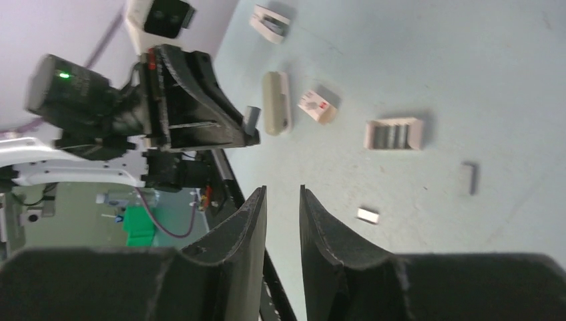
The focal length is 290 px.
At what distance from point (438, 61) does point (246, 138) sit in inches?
8.17

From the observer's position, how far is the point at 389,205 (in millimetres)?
313

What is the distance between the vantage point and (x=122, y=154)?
36.9 centimetres

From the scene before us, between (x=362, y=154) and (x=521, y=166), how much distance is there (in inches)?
6.12

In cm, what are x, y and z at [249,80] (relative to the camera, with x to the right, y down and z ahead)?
(-7.2, -16.1, 58.1)

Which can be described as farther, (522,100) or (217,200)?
(217,200)

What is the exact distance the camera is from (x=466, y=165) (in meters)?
0.257

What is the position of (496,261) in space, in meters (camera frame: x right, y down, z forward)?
(0.025, 0.012, 0.033)

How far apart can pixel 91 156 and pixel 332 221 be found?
1.238 feet

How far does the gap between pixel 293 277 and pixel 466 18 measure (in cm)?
37.8

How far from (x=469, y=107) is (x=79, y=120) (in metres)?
0.377

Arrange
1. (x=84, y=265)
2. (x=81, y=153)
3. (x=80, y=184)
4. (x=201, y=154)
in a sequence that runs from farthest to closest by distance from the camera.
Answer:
(x=80, y=184) → (x=201, y=154) → (x=81, y=153) → (x=84, y=265)

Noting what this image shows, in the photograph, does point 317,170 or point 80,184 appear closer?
point 317,170

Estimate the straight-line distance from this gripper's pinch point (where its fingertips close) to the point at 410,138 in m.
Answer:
0.185

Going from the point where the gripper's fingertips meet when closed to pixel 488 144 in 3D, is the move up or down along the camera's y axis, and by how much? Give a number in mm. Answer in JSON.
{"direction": "up", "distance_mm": 31}

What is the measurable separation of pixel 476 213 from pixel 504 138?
0.220ft

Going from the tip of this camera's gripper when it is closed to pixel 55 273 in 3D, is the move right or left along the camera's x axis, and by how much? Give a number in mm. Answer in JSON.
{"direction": "left", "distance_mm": 24}

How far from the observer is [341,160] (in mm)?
373

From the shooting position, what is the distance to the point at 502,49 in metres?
0.244

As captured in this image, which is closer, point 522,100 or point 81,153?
point 522,100

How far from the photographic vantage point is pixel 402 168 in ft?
1.002

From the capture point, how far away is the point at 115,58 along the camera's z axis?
0.703 metres

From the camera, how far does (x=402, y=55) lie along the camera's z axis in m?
0.319

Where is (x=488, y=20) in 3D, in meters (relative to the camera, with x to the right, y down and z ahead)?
(0.182, -0.125, 0.255)

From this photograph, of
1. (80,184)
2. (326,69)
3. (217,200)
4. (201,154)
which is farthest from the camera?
(80,184)

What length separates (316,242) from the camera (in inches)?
3.16

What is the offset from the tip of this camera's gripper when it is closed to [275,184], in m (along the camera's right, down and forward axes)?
(-0.015, 0.023, 0.329)
